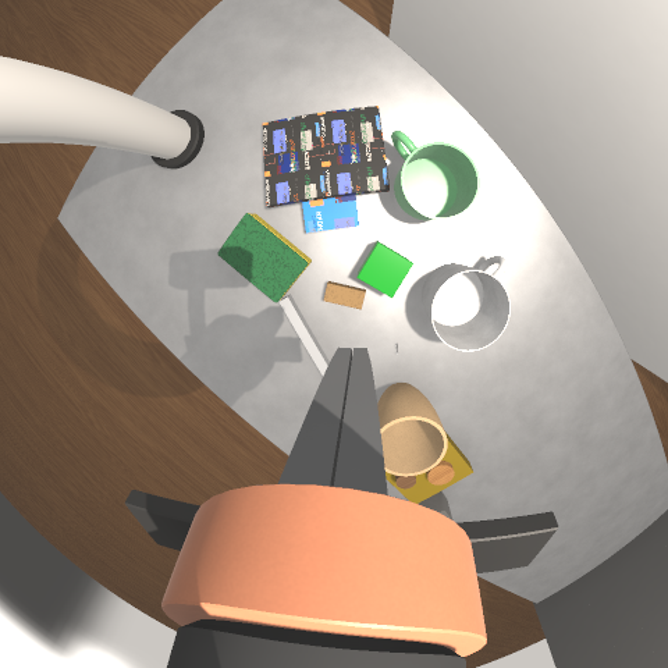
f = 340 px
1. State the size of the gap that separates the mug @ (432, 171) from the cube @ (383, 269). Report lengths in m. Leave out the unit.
0.05
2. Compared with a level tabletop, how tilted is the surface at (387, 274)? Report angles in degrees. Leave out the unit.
0
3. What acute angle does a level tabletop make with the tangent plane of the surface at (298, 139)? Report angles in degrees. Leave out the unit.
11
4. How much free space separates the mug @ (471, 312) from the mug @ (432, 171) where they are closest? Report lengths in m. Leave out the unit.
0.06
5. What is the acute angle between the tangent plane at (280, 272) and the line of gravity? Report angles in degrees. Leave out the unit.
90
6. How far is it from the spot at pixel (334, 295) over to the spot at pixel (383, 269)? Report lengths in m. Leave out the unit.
0.08
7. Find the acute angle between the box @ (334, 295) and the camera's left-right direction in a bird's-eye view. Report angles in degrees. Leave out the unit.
12
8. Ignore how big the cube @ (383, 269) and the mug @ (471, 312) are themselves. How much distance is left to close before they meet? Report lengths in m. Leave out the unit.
0.03
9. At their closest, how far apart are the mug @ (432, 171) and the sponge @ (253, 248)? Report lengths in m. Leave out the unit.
0.14
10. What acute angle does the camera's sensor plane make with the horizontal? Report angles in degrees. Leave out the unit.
19
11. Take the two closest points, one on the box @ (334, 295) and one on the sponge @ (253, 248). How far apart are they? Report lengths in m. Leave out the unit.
0.04
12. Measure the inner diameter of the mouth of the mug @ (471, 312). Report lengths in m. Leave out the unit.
0.10
